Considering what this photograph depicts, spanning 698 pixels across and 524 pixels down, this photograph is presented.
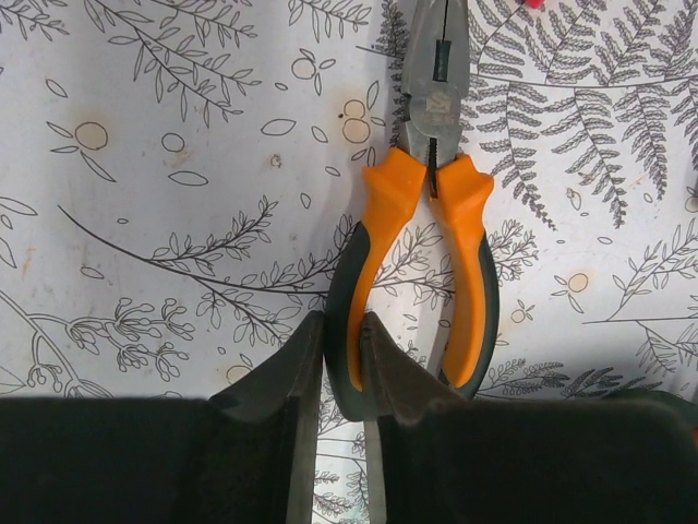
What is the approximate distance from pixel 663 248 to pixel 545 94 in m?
0.083

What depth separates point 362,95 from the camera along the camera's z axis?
132mm

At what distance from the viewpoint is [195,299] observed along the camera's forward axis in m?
0.140

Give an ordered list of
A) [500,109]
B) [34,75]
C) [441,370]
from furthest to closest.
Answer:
[441,370] > [500,109] > [34,75]

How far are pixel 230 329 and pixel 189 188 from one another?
0.049 metres

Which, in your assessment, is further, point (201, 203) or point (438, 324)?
point (438, 324)

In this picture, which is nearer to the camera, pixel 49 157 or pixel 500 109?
pixel 49 157

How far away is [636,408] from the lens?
0.111 ft

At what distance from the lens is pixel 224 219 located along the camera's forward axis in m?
0.135

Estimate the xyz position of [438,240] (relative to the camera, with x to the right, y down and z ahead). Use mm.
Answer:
(31, -9, 150)

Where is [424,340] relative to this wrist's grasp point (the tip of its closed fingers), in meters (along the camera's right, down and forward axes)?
(0.031, 0.009, 0.011)

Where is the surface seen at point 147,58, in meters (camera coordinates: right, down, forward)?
(-0.058, -0.059, 0.119)

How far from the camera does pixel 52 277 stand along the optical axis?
0.427ft

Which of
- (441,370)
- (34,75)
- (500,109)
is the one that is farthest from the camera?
(441,370)

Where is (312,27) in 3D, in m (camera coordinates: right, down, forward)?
(-0.012, -0.071, 0.124)

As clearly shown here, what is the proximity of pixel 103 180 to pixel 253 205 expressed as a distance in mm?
44

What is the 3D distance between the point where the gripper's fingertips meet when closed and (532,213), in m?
0.080

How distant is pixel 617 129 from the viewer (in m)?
0.151

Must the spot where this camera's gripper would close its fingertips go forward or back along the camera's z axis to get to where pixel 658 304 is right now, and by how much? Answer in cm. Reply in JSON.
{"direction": "forward", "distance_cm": 2.7}

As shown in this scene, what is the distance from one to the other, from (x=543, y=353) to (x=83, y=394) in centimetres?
17.2

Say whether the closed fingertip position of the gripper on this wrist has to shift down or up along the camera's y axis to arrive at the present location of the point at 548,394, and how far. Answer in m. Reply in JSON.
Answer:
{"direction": "down", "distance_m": 0.035}

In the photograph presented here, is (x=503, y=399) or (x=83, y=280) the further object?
(x=503, y=399)

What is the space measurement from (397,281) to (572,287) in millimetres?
72

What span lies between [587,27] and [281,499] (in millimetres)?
164

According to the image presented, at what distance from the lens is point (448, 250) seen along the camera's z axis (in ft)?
0.498

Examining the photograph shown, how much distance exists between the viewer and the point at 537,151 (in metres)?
0.148

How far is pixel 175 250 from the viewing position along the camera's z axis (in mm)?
135
